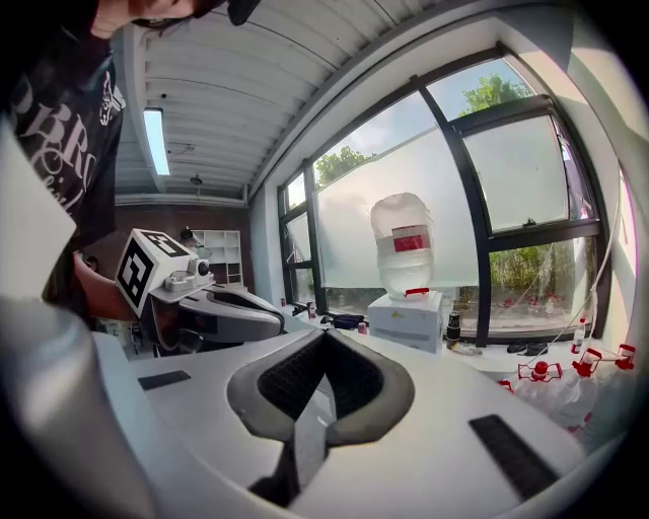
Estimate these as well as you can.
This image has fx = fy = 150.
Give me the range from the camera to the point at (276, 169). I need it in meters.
~2.271 meters
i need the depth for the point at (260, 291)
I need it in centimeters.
~297.6 centimeters
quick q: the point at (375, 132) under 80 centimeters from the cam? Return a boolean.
False
